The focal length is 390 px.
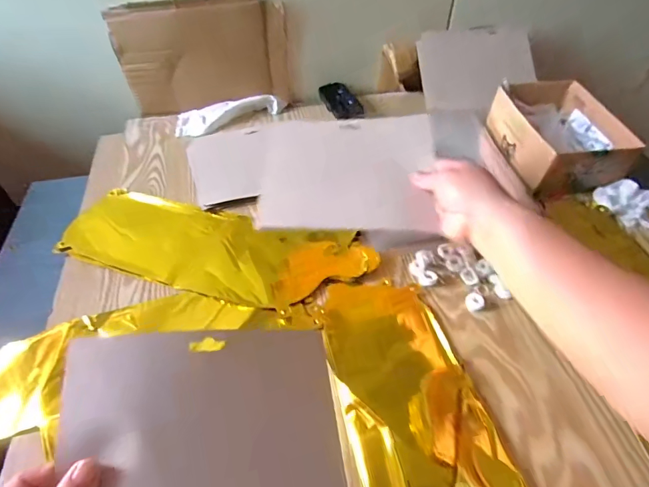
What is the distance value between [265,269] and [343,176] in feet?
0.486

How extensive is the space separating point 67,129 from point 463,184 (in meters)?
0.936

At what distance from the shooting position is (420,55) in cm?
70.5

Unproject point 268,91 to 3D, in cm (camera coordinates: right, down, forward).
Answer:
(-10.6, -28.2, 74.2)

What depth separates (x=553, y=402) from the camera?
0.383m

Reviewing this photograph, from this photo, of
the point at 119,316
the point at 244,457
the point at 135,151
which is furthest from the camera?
the point at 135,151

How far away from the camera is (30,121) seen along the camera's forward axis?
2.784ft

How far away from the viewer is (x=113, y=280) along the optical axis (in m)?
0.483

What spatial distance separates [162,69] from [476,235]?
23.21 inches

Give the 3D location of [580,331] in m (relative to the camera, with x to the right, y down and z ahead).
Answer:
(0.194, 0.068, 0.307)

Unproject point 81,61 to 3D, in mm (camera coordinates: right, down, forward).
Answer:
(-549, -410, 879)

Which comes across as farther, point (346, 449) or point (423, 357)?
point (423, 357)

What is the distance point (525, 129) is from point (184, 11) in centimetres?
54.2

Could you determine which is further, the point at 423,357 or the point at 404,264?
the point at 404,264

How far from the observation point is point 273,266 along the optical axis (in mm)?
489

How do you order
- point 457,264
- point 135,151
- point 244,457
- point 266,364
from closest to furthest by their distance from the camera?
point 244,457 < point 266,364 < point 457,264 < point 135,151

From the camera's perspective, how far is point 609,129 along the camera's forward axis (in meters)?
0.592

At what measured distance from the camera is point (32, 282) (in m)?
0.598

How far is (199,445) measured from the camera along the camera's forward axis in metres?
0.319

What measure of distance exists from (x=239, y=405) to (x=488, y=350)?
0.265 metres

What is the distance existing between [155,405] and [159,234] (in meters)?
0.288

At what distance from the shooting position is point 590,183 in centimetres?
56.8
